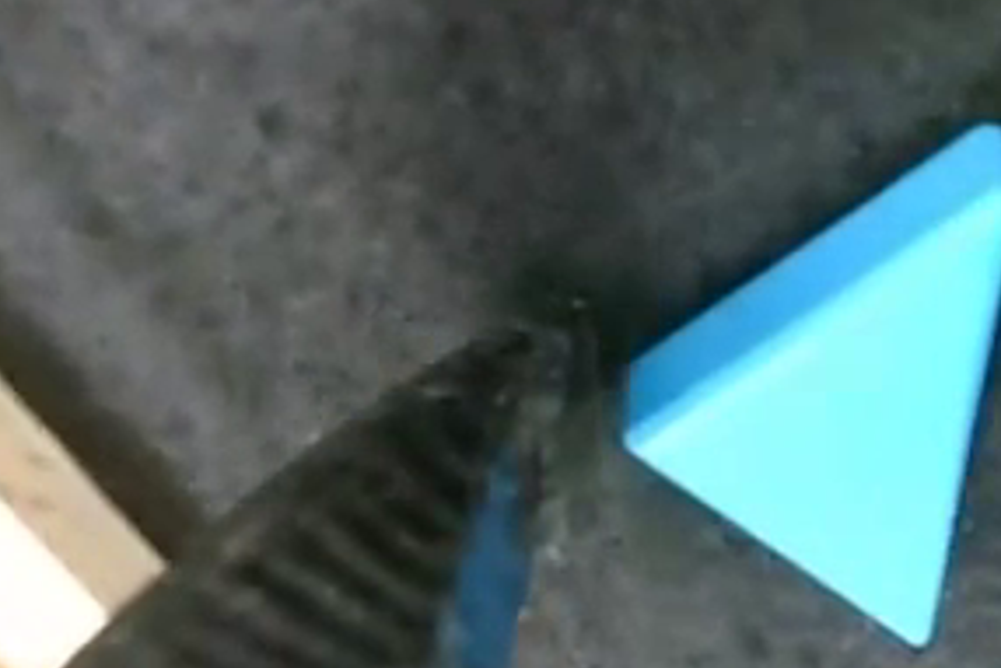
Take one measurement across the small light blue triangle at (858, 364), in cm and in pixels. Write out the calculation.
Physical size ≈ 2.2 cm
Edges: (682, 328), (984, 391)
Apparent size = √((984 − 682)² + (391 − 328)²) = 309 px
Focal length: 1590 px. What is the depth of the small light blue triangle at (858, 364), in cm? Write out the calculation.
Distance from the camera = focal length × physical size / apparent size = 1590 × 2.2 / 309 = 11.3 cm
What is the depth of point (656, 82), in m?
0.104
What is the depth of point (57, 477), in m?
0.120
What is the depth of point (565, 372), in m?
0.113
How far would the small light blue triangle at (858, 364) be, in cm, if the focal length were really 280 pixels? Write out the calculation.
Distance from the camera = focal length × physical size / apparent size = 280 × 2.2 / 309 = 2.0 cm
